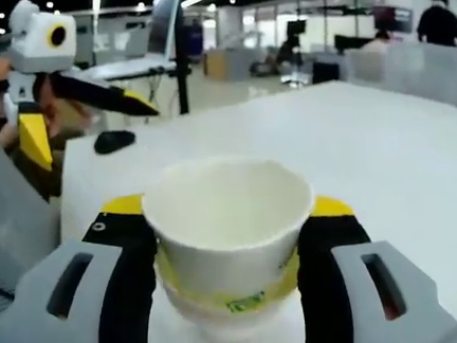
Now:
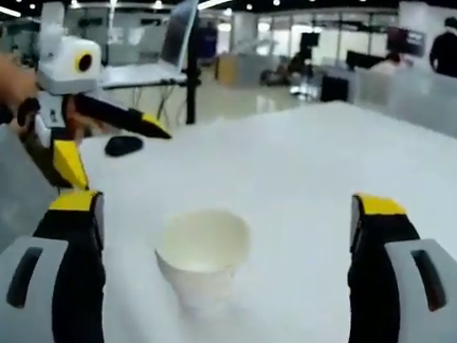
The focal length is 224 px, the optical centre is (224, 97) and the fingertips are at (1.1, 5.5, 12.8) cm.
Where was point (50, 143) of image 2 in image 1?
[17, 121]
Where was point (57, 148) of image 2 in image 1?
[22, 123]
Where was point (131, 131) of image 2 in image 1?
[114, 112]
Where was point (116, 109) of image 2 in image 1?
[96, 87]
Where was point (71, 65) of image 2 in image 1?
[43, 39]
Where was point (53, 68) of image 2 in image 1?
[25, 44]
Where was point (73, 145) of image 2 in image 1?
[41, 119]
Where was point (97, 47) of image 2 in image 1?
[73, 22]
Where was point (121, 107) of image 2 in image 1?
[101, 85]
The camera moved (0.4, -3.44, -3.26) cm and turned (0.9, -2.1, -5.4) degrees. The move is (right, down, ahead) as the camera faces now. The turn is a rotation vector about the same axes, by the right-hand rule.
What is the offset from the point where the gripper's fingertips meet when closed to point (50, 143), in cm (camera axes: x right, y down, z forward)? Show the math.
Match in image 1: (17, 121)
Lens distortion: too large to triangulate
Estimated depth ≈ 15.6 cm
Right of the camera ≈ -15.9 cm
Down from the camera ≈ 4.2 cm
Offset = (right, down, depth) - fingertips = (-15.9, 4.2, 15.6) - (1.1, 5.5, 12.8) = (-17.0, -1.3, 2.8) cm
If I closed now, would that point be between the fingertips? no
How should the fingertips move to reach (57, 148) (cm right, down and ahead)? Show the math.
Match in image 1: (22, 123)
Lens distortion: too large to triangulate
Estimated depth ≈ 14.8 cm
Right of the camera ≈ -14.1 cm
Down from the camera ≈ 4.4 cm
Offset = (right, down, depth) - fingertips = (-14.1, 4.4, 14.8) - (1.1, 5.5, 12.8) = (-15.2, -1.1, 2.0) cm
If I closed now, would that point be between the fingertips? no
